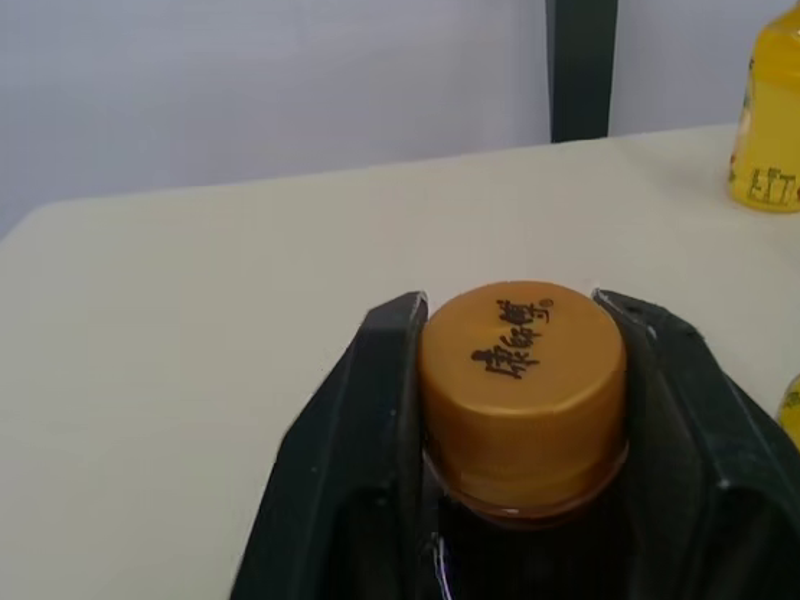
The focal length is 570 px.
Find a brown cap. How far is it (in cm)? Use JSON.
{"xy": [522, 391], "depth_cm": 7.3}
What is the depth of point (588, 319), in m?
0.085
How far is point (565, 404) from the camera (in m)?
0.070
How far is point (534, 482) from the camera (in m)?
0.073
